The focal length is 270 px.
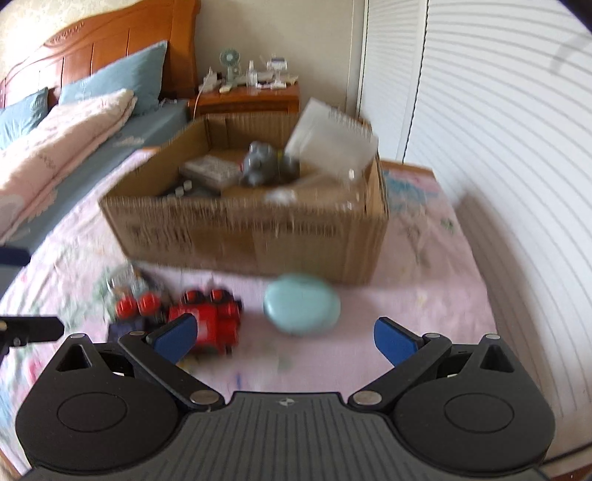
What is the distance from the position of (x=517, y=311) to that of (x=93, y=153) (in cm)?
115.3

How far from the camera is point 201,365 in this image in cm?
18.3

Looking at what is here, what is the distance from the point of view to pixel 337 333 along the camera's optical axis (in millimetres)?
202

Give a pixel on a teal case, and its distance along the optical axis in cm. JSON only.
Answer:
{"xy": [302, 304], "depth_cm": 19.9}

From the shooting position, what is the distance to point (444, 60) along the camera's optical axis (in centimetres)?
41.0

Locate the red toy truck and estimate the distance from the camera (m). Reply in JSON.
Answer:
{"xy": [207, 322], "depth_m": 0.179}

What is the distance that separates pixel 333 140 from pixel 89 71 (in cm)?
158.4

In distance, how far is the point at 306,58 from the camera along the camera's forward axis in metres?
1.164

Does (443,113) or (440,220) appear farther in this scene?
(443,113)

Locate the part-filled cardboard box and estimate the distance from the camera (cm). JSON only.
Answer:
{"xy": [241, 233], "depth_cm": 20.5}

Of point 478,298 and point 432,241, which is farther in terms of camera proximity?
point 432,241

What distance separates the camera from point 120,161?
0.660m

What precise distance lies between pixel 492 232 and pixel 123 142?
3.390 ft

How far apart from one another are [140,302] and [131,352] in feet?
0.443

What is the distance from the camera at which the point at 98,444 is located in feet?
0.102

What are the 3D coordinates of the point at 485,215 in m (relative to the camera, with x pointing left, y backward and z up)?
(-0.335, -0.373, 0.065)

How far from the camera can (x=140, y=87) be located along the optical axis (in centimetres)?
91.2

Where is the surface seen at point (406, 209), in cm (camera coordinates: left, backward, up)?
(-14.6, -31.1, 5.4)

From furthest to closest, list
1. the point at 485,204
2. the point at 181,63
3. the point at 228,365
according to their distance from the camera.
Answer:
1. the point at 181,63
2. the point at 485,204
3. the point at 228,365

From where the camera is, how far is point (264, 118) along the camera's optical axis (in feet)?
1.209
